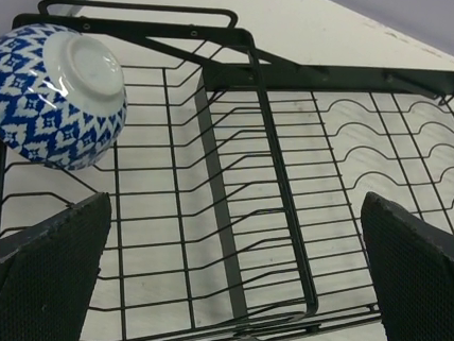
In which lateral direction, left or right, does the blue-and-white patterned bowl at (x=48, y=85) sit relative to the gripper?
Left.
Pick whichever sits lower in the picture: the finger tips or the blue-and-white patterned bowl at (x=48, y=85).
The finger tips.
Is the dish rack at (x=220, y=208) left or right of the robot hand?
Left.
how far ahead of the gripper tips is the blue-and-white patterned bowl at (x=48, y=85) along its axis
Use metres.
~0.131 m.
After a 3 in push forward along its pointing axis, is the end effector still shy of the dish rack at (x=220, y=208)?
Yes.
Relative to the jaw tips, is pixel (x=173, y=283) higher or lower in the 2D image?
Lower.
